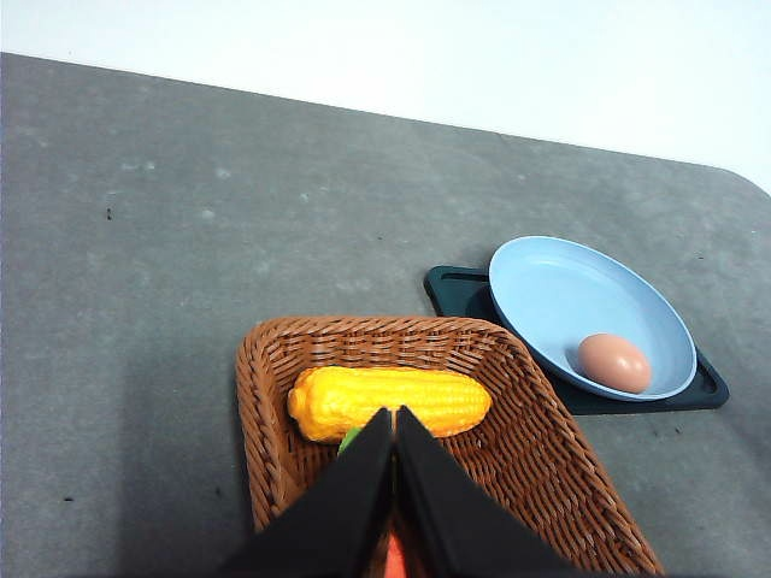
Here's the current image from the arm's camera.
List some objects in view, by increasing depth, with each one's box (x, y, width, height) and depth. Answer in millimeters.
yellow corn: [288, 366, 204, 77], 307 mm
brown wicker basket: [236, 317, 427, 256], 352 mm
brown egg: [578, 334, 74, 60], 458 mm
black tray: [424, 266, 306, 148], 516 mm
light blue plate: [489, 236, 207, 165], 561 mm

